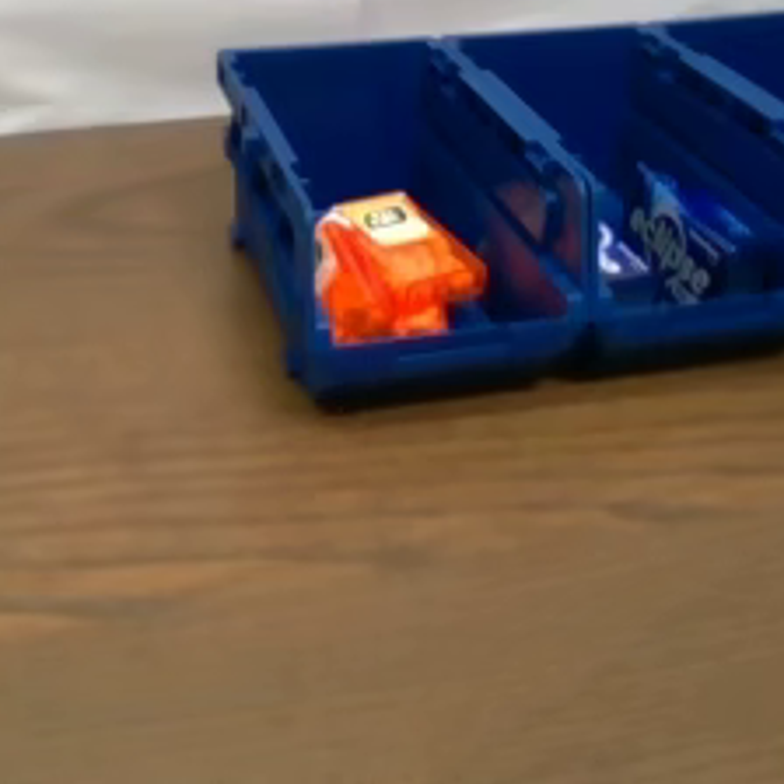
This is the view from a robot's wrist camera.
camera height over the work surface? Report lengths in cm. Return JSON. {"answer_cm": 25}
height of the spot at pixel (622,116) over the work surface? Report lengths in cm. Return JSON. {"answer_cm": 4}
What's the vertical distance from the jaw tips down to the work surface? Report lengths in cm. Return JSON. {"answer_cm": 17}
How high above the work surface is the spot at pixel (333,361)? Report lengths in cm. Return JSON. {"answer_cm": 3}
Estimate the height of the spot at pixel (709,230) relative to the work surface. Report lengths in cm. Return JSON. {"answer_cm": 4}
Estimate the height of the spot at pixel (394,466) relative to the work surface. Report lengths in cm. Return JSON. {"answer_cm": 0}
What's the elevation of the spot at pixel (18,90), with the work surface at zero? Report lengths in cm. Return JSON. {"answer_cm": 3}
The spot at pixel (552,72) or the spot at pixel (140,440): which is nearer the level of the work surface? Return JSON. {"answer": "spot at pixel (140,440)"}
